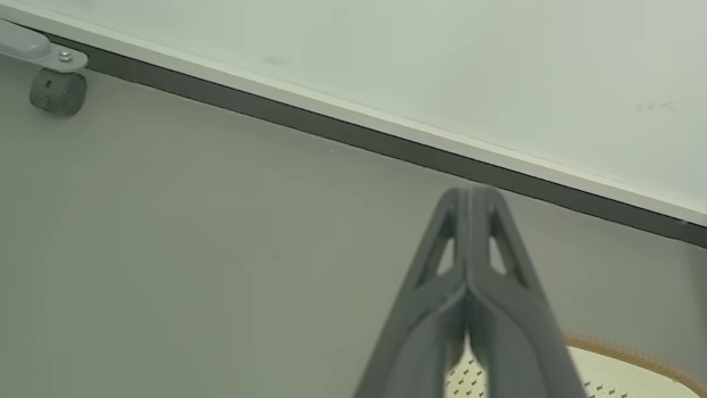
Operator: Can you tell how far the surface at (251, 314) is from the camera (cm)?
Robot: about 59.0 centimeters
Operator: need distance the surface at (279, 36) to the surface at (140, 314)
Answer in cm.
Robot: about 35.3 centimeters
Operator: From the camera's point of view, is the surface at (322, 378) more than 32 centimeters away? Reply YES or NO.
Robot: YES
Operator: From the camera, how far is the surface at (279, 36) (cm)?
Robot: about 69.8 centimeters
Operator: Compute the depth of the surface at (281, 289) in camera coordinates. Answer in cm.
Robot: about 61.4 centimeters
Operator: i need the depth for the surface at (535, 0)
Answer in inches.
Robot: about 23.0 inches
